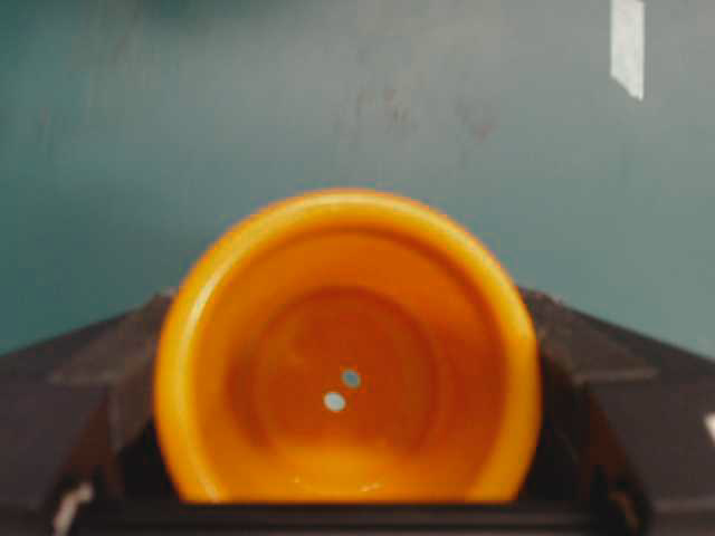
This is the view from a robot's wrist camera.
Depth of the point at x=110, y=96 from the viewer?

252 mm

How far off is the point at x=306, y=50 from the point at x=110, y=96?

72 mm

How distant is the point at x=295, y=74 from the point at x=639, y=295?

144 mm

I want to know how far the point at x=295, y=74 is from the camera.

255 mm

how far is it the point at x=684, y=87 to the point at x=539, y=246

81 mm

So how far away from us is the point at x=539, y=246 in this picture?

247 mm

